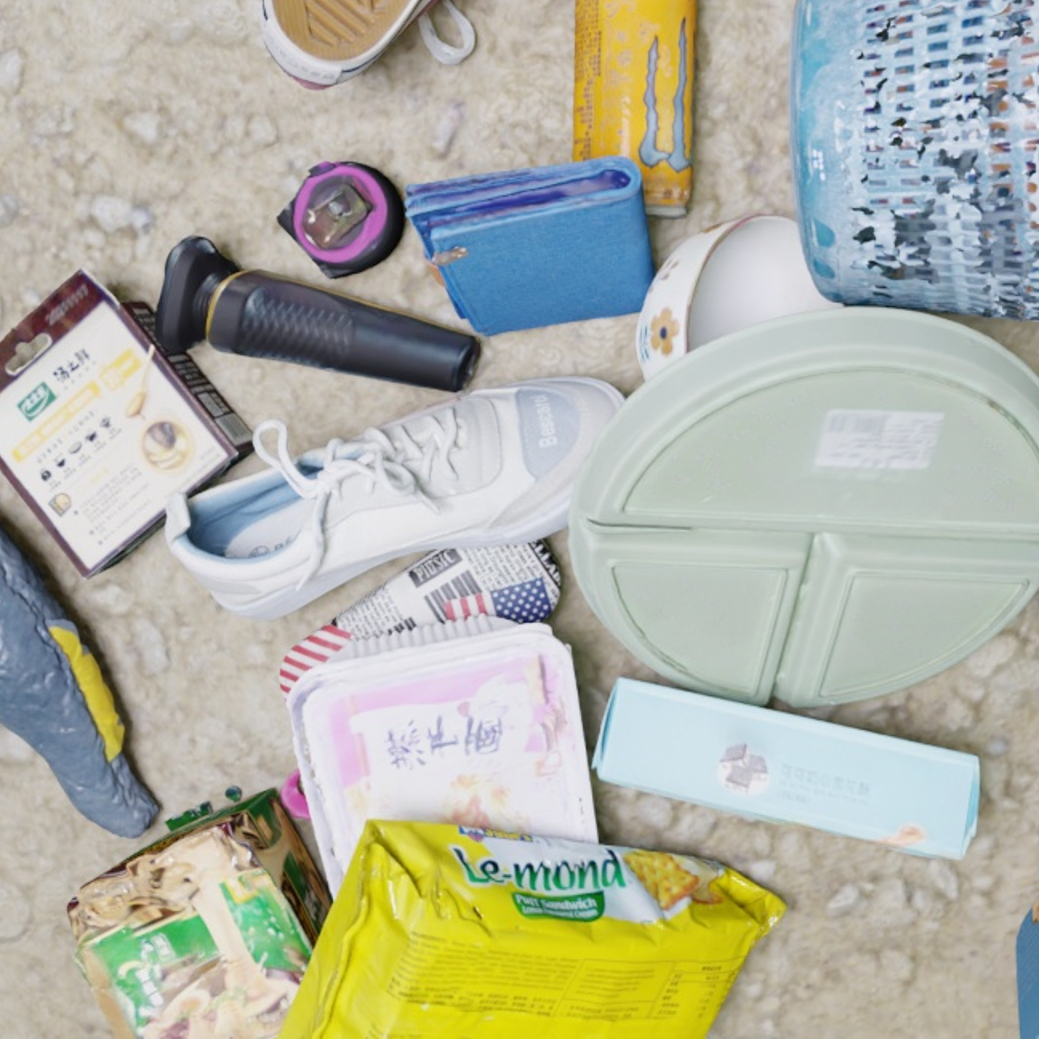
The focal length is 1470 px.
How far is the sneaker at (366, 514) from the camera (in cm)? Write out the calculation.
Edges: (164, 538), (623, 399)
Real span parallel to the image plane ≈ 23.6 cm
Apparent span = √((623 − 164)² + (538 − 399)²) = 480 px
Depth = focal length × real span ÷ apparent span = 1470 × 23.6 ÷ 480 = 72.3 cm
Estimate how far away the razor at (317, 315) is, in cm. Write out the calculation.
Edges: (159, 296), (479, 342)
Real span parallel to the image plane ≈ 16.7 cm
Apparent span = √((479 − 159)² + (342 − 296)²) = 323 px
Depth = focal length × real span ÷ apparent span = 1470 × 16.7 ÷ 323 = 76.0 cm
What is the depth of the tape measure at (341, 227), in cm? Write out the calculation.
Edges: (310, 168), (389, 255)
Real span parallel to the image plane ≈ 6.0 cm
Apparent span = √((389 − 310)² + (255 − 168)²) = 118 px
Depth = focal length × real span ÷ apparent span = 1470 × 6.0 ÷ 118 = 74.7 cm
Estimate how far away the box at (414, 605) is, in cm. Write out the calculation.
Edges: (285, 655), (561, 575)
Real span parallel to the image plane ≈ 15.1 cm
Apparent span = √((561 − 285)² + (655 − 575)²) = 287 px
Depth = focal length × real span ÷ apparent span = 1470 × 15.1 ÷ 287 = 77.3 cm
